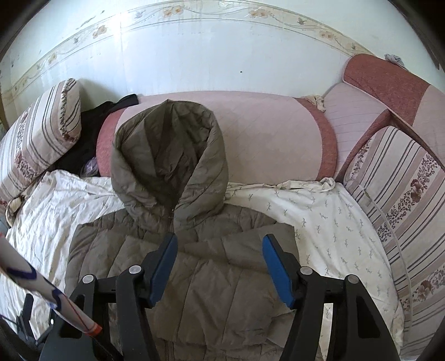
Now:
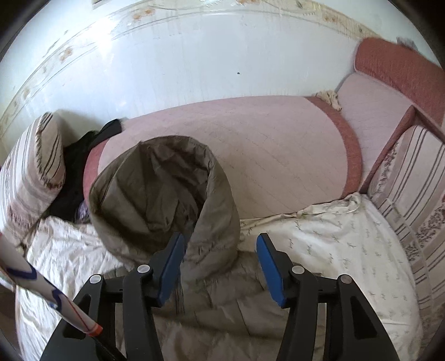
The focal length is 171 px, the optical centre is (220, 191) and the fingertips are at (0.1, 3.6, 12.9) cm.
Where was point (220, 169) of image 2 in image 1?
[219, 129]
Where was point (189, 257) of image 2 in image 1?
[184, 199]
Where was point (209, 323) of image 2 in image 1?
[195, 252]
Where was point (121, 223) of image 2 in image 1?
[136, 161]
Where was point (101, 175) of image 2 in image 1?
[130, 120]
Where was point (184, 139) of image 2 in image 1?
[196, 105]
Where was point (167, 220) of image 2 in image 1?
[171, 167]
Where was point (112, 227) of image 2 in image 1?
[127, 163]
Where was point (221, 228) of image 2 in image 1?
[214, 174]
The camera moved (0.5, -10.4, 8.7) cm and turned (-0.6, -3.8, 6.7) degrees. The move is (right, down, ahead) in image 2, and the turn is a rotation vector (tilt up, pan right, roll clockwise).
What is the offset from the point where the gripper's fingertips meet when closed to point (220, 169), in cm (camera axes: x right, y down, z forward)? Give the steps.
Match in image 1: (219, 129)
Lens distortion: too large to triangulate
Depth by eye: about 25.8 cm
Right of the camera: about 0.1 cm
Down from the camera: about -3.2 cm
Offset = (right, down, depth) - fingertips = (0.1, -3.2, 25.8) - (0.1, 3.6, 12.9) = (0.0, -6.8, 12.9) cm
Between the fingers? no
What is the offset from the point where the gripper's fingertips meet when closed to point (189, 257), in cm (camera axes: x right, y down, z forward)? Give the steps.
Match in image 1: (184, 199)
Lens distortion: too large to triangulate
Depth by eye: about 30.1 cm
Right of the camera: about -5.7 cm
Down from the camera: about 12.4 cm
Offset = (right, down, depth) - fingertips = (-5.7, 12.4, 30.1) - (0.1, 3.6, 12.9) = (-5.8, 8.8, 17.2) cm
Between the fingers? no
